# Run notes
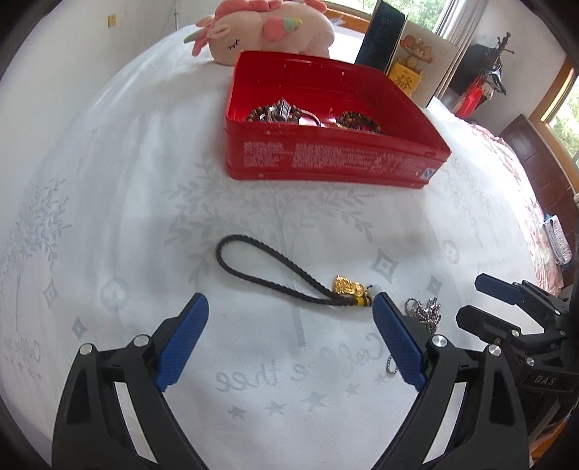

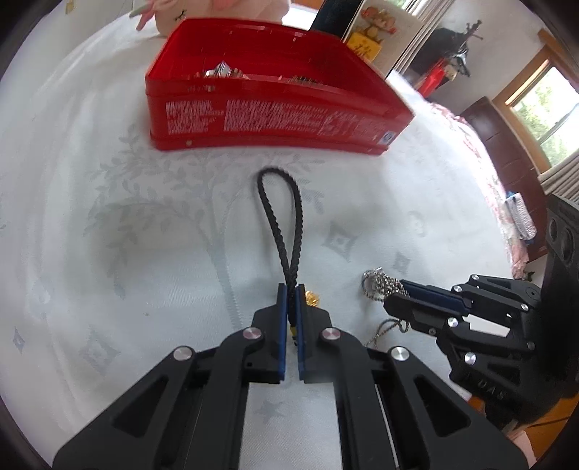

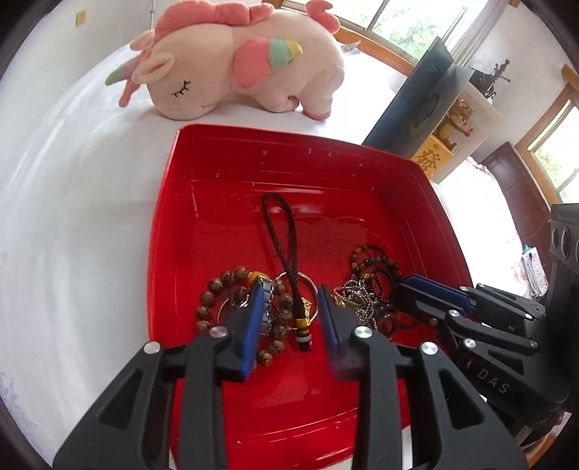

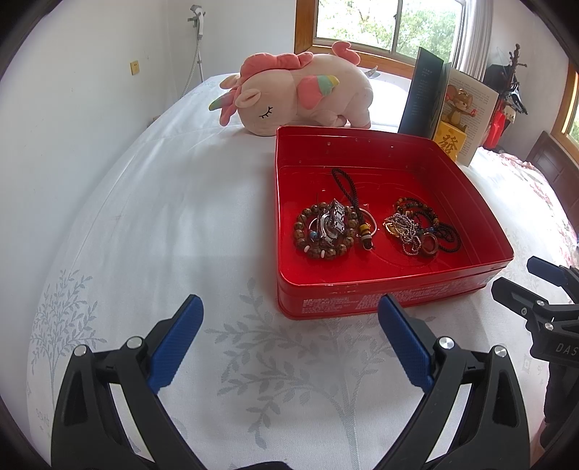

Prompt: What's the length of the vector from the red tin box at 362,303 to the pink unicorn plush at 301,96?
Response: 323 millimeters.

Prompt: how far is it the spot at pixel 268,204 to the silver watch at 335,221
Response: 90 millimeters.

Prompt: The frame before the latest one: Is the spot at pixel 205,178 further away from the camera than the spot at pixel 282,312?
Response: Yep.

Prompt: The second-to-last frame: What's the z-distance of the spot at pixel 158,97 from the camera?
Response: 186 millimeters.

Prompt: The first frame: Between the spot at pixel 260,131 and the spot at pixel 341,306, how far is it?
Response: 153 millimeters.

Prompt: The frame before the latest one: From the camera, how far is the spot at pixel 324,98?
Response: 279 millimeters.

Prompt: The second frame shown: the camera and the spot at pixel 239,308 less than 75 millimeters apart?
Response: Nope.

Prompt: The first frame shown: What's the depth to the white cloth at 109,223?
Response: 166 millimeters.

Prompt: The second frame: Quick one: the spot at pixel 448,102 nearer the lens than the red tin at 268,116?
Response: Nope.

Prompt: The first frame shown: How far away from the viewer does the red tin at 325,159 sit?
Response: 197 millimeters.

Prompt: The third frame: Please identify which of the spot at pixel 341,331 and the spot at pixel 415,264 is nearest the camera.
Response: The spot at pixel 341,331.

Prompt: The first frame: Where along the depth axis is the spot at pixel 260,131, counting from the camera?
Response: 160 millimeters.

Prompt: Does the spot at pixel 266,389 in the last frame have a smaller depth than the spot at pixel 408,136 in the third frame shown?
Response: Yep.

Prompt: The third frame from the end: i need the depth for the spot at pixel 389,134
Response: 201 millimeters.

